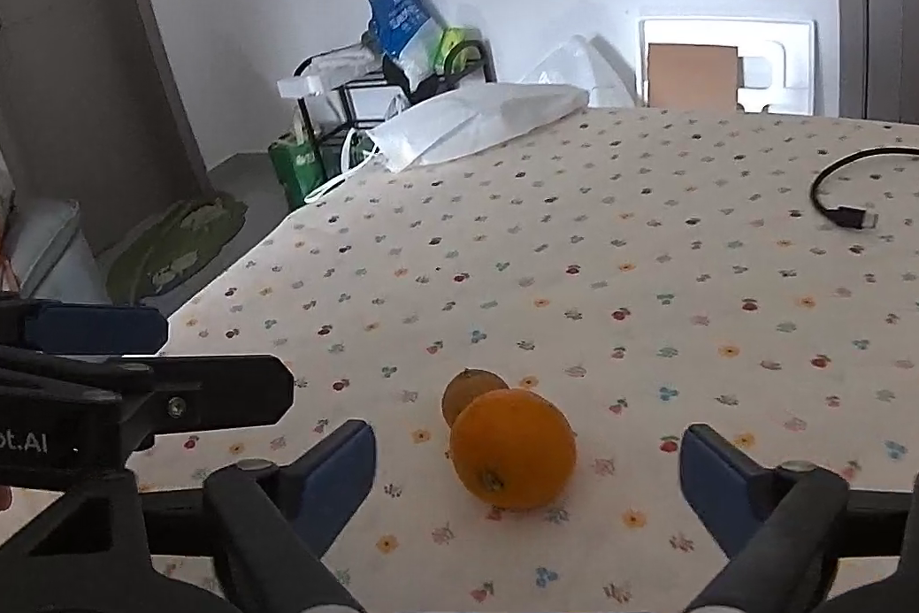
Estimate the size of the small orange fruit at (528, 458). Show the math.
Physical size: about 4.0 cm
Endpoints: (458, 416), (567, 481)
Size in the image = sqrt((567 - 458)^2 + (481 - 416)^2) = 127 px
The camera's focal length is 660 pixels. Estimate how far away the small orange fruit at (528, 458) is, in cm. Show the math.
Distance = focal length * physical size / size in the image = 660 * 4.0 / 127 = 20.8 cm
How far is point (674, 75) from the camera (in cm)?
163.4
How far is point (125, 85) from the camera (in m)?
2.202
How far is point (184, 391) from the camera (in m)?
0.140
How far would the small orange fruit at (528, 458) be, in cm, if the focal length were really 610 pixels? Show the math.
Distance = focal length * physical size / size in the image = 610 * 4.0 / 127 = 19.2 cm
